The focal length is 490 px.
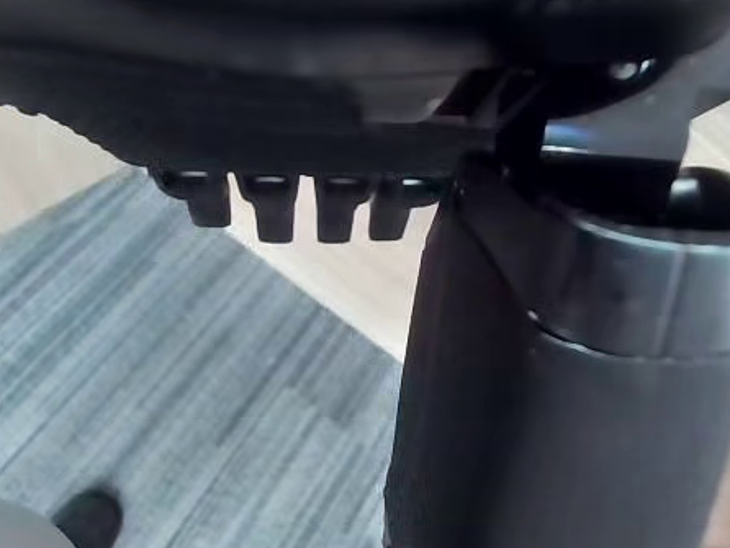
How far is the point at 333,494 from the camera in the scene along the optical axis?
58.0 centimetres

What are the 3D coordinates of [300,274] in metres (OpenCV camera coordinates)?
(-0.087, 0.001, 0.648)

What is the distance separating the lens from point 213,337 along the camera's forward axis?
0.604 m

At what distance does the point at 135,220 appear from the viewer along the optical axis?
627 mm

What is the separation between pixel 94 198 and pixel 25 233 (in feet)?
0.288

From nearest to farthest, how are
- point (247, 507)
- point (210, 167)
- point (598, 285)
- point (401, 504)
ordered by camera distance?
point (598, 285), point (401, 504), point (210, 167), point (247, 507)

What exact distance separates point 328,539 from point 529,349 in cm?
60.7

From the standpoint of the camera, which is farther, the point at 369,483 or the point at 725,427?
the point at 369,483

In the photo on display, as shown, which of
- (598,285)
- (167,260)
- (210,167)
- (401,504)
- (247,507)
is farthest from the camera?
(167,260)

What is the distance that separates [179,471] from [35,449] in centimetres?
15.1

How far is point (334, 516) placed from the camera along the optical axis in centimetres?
57.3

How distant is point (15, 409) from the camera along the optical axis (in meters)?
0.509

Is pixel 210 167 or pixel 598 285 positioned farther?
pixel 210 167

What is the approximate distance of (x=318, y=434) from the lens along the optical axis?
0.601 m

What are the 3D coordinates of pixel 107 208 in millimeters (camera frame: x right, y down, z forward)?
(-327, -82, 621)

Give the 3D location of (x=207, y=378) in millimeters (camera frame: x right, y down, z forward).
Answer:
(-193, 128, 583)

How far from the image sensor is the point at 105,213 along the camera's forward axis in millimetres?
617

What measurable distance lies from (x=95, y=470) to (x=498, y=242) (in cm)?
60.0

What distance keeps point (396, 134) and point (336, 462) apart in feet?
1.909

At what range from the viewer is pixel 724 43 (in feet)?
0.218

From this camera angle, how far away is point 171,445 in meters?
0.544

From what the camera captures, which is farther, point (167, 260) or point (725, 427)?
point (167, 260)

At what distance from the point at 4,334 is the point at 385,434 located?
46.2cm
